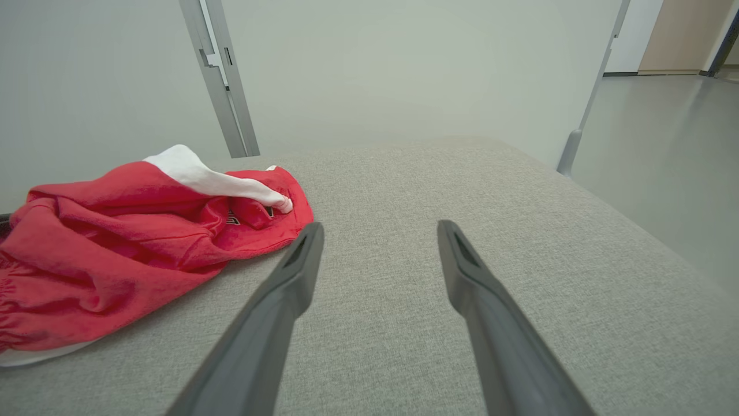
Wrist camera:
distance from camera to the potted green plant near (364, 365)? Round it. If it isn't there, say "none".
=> none
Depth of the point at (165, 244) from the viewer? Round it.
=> 21 centimeters
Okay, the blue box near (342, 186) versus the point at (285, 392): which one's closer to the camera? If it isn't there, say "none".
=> none
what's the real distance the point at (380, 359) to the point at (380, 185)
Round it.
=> 21 centimeters
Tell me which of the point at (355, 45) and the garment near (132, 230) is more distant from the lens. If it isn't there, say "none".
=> the point at (355, 45)
